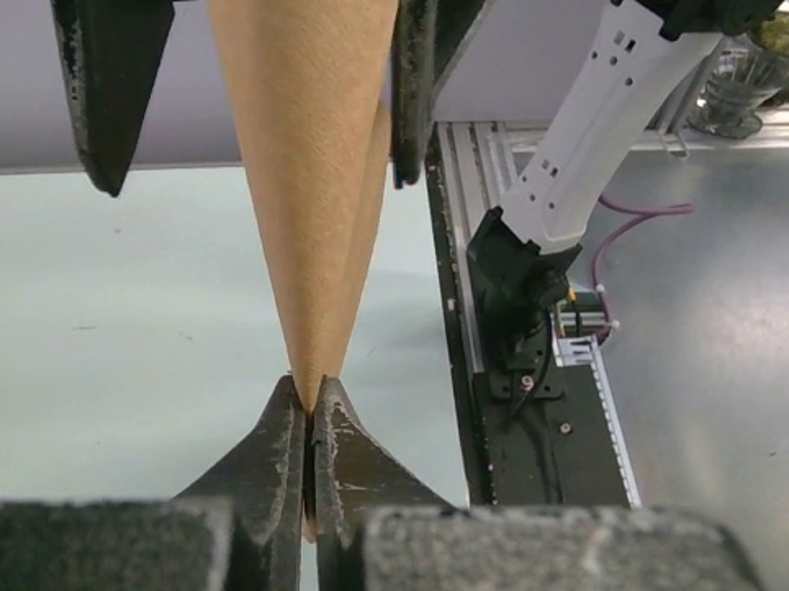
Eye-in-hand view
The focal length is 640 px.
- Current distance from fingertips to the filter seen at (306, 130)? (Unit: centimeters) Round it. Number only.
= 6
